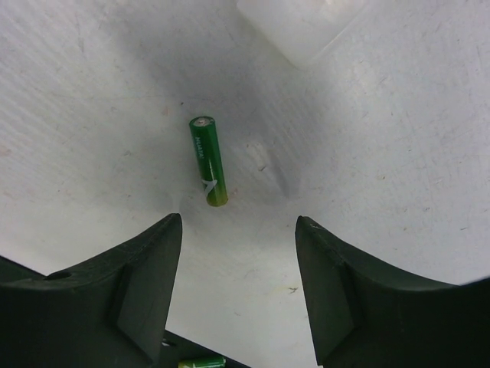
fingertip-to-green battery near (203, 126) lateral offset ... 13 mm to the left
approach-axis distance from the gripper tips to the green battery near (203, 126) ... 11 mm
